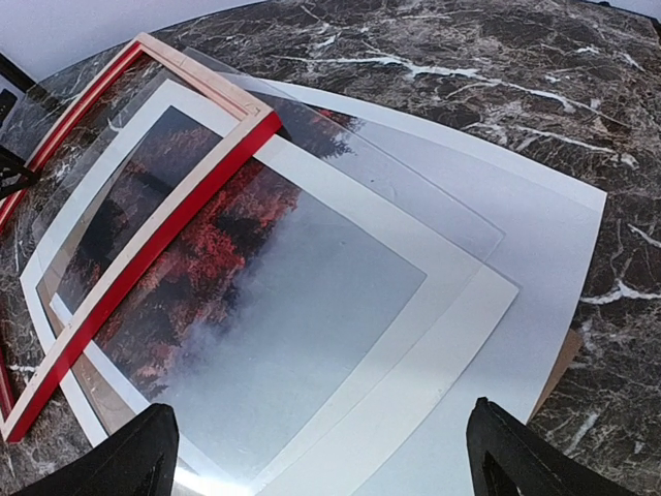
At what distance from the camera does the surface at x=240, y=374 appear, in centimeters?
I'd say 21.7 centimeters.

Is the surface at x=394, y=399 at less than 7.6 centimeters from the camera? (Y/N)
N

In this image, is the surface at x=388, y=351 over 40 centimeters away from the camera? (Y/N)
N

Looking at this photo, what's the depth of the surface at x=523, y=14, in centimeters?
Maybe 25.8 centimeters.

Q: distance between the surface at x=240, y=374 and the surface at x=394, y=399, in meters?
Close to 0.099 meters.

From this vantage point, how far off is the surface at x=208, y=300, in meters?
Roughly 0.240 meters from the viewpoint.

